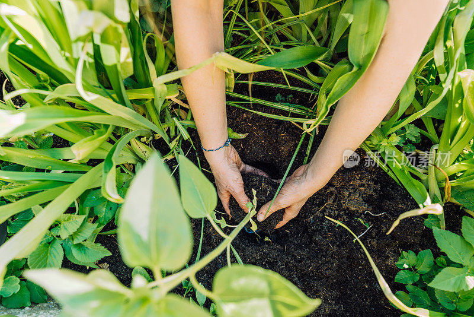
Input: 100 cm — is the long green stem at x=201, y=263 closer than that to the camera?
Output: Yes
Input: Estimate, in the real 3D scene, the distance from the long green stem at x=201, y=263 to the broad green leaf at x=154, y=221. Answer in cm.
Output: 9.0 cm
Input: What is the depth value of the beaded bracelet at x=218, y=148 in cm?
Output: 79.0 cm
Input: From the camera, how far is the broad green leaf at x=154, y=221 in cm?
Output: 38.0 cm
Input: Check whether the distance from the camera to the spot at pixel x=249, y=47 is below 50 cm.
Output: No
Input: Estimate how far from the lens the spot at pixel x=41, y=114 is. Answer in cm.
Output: 58.0 cm
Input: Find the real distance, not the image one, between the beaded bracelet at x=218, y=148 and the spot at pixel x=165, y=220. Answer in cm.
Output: 41.9 cm
